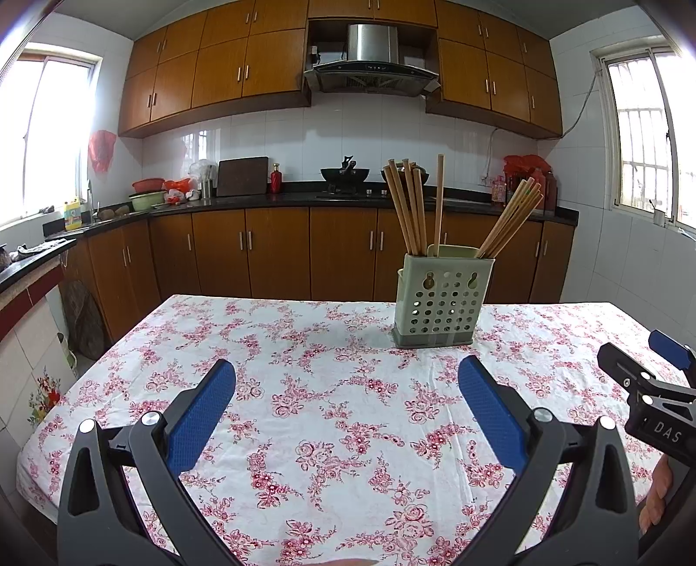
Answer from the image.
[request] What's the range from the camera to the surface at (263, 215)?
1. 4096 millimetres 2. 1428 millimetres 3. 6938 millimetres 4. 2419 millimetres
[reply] 2.
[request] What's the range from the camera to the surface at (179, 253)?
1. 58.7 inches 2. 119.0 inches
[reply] 1.
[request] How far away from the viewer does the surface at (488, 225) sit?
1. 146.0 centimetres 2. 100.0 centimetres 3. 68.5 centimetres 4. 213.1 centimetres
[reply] 1.
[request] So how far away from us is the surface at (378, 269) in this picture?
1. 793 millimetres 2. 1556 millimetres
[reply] 2.
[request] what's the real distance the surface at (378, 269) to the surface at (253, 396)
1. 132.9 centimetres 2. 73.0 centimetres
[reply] 1.
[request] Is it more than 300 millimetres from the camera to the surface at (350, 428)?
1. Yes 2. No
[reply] 2.
